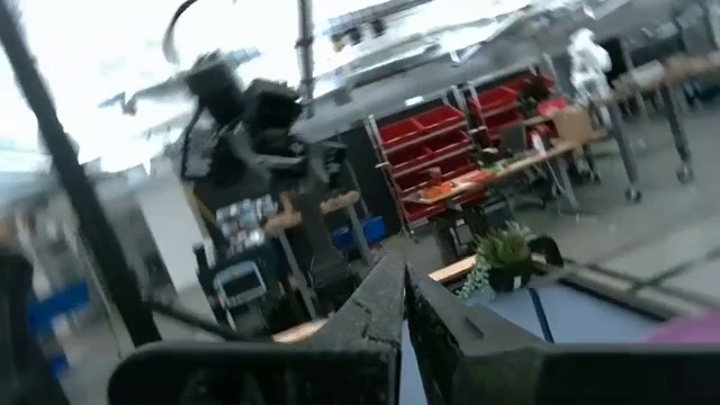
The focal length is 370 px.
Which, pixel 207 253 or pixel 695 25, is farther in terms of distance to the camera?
pixel 695 25

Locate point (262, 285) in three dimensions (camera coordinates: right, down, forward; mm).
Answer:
(-672, 548, 2486)

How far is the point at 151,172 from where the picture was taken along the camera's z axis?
4602 millimetres

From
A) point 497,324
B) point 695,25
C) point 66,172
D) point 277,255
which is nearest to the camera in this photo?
point 497,324

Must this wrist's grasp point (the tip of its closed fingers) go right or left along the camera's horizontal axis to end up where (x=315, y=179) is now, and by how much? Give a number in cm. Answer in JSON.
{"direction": "left", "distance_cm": 5.8}

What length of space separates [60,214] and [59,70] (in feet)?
4.64

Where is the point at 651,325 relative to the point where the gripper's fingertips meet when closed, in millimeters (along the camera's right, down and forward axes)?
(347, 130, 336)

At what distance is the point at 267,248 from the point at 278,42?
2.27 metres

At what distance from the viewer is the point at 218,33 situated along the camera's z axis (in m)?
3.50

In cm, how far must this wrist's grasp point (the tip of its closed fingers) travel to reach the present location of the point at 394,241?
434.8

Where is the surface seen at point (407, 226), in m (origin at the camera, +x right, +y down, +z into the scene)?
(0.554, 0.262, 4.363)

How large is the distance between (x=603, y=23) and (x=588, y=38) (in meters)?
1.59

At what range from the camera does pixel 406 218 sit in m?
4.25

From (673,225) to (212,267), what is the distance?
3149mm

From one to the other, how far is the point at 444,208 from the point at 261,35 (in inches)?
97.25

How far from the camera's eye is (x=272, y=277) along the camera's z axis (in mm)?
2546

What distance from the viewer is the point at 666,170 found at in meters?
3.39

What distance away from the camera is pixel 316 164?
38.9 cm

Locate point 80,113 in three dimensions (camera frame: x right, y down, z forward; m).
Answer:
(-2.863, -0.935, 3.684)

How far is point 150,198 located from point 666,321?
517.9 cm

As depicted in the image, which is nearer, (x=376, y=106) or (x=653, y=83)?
(x=653, y=83)

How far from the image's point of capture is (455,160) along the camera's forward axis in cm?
431.6

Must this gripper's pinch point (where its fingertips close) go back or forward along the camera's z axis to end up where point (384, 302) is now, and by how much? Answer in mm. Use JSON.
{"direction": "back", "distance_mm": 35}

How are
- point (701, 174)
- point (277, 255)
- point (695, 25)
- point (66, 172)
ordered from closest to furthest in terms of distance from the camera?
point (66, 172), point (277, 255), point (701, 174), point (695, 25)

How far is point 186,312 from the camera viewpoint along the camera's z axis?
26.15 inches

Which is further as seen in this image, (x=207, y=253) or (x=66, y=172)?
(x=207, y=253)

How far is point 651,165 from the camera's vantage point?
3.52m
